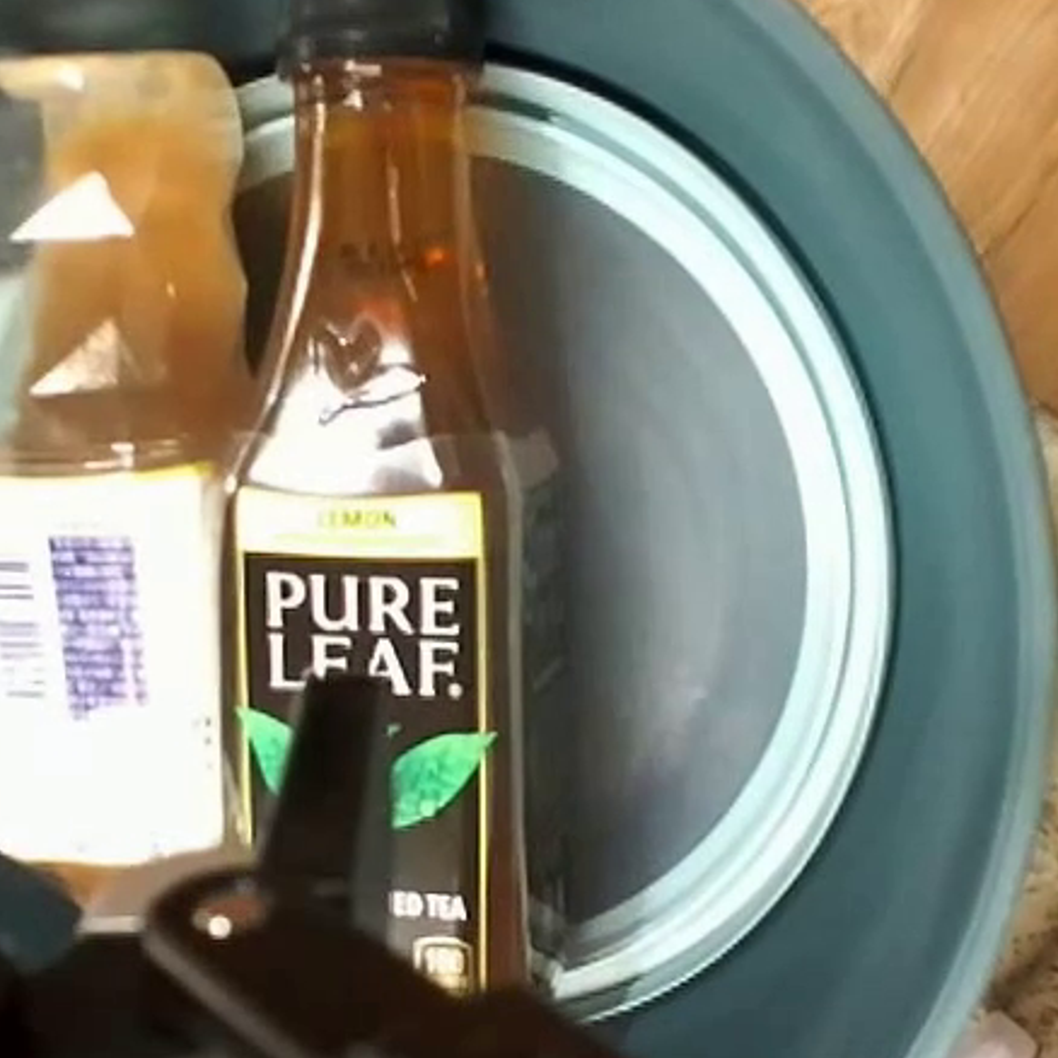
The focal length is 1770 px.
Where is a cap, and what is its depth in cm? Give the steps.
Pixel: (370, 15)
Endpoints: (284, 20), (482, 12)
Size in pixels = sqrt((482 - 284)**2 + (20 - 12)**2) = 198 px
Real size ~ 3.9 cm
Depth = focal length * real size / size in pixels = 1770 * 3.9 / 198 = 34.9 cm
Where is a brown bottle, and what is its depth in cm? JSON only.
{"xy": [392, 530], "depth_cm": 34.0}
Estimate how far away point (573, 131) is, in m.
0.37
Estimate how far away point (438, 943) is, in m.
0.35
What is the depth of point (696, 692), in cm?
38.8
